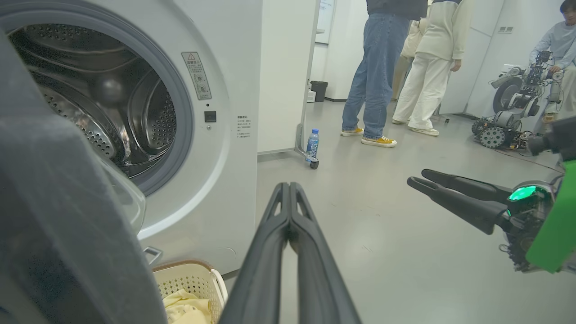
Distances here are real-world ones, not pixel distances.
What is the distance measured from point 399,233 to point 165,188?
81.7cm

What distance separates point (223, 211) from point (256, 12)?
380 millimetres

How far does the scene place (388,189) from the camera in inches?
44.80

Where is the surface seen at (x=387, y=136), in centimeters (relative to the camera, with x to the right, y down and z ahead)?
(92.9, -17.8, 205.5)

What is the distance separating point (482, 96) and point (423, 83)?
1.588 metres

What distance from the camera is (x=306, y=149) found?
1379 millimetres

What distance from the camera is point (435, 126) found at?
252.9 cm

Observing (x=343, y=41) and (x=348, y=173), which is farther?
(x=343, y=41)

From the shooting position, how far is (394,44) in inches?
58.57

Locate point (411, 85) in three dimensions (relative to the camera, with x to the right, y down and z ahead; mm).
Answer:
(1274, -723, 2270)

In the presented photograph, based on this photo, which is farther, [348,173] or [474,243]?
[348,173]

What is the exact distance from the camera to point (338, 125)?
220.6 cm

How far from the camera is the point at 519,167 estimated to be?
5.390 ft

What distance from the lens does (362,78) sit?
1742 millimetres

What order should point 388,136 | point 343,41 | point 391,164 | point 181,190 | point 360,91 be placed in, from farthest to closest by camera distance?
point 343,41
point 388,136
point 360,91
point 391,164
point 181,190

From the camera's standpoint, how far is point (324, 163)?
4.474ft

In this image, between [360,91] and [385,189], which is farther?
[360,91]

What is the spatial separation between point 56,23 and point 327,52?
3685 millimetres

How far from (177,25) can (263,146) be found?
36.79 inches

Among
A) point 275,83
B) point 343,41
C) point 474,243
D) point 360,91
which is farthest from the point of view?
point 343,41

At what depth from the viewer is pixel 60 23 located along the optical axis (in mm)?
252

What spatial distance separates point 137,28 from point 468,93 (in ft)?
13.204

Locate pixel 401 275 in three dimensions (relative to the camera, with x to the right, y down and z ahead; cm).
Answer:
(34.6, 36.7, 66.6)
